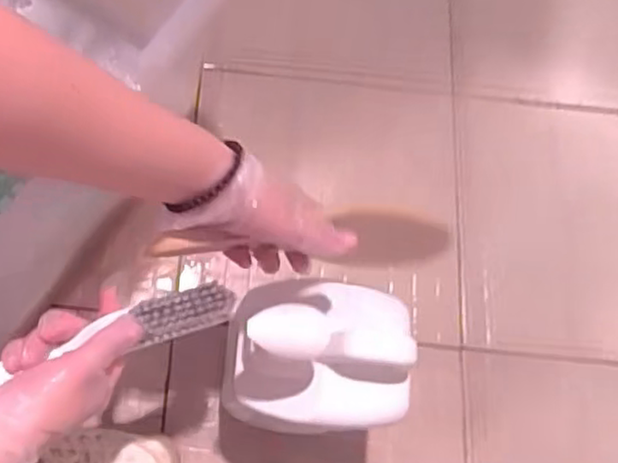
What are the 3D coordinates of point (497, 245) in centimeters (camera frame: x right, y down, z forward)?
(20.2, 1.5, 80.4)

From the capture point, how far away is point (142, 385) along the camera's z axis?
0.662m

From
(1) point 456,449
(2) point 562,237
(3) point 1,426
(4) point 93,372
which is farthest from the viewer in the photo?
(2) point 562,237

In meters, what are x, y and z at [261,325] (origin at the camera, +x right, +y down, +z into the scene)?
(-0.035, 0.065, 0.475)

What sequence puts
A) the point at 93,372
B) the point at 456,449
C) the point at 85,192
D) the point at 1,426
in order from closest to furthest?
the point at 1,426
the point at 93,372
the point at 85,192
the point at 456,449

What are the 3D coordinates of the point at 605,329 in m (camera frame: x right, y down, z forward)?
(0.298, 0.101, 0.774)

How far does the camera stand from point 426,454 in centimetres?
71.2

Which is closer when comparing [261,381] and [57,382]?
[57,382]

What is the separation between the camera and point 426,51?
0.827 m

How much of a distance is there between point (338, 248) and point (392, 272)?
303mm

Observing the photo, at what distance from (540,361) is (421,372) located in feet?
0.408

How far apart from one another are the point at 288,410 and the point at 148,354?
0.197 m

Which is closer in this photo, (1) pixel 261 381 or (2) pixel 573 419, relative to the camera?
(1) pixel 261 381

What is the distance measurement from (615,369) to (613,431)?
63 mm

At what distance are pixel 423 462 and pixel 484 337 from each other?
0.146 meters

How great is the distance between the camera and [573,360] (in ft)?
2.516

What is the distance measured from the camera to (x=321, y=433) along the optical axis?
681mm

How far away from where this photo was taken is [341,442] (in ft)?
2.230

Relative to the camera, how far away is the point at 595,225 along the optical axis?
799 mm

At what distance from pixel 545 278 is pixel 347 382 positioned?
34.0cm

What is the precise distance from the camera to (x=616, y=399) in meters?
0.768

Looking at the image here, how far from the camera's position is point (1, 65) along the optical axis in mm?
279

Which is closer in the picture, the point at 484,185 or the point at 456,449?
the point at 456,449
